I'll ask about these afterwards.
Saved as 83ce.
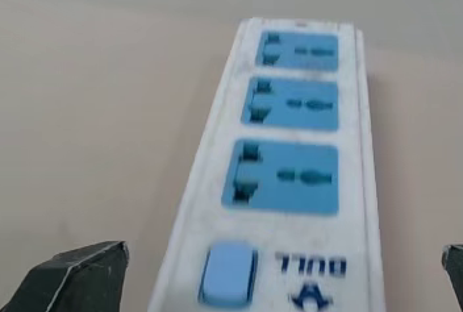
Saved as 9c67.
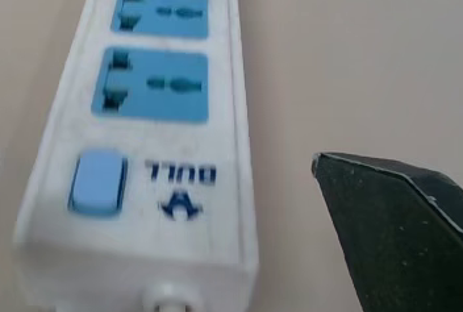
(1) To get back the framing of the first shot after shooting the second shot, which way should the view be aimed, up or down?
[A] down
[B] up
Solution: B
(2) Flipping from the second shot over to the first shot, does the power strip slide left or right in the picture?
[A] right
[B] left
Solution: A
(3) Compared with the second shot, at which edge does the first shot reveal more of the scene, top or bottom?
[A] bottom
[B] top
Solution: B
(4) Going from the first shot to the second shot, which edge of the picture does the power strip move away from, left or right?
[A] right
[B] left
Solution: A
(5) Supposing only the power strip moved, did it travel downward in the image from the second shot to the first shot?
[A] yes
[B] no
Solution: A
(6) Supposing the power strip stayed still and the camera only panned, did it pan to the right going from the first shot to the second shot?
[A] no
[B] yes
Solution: B
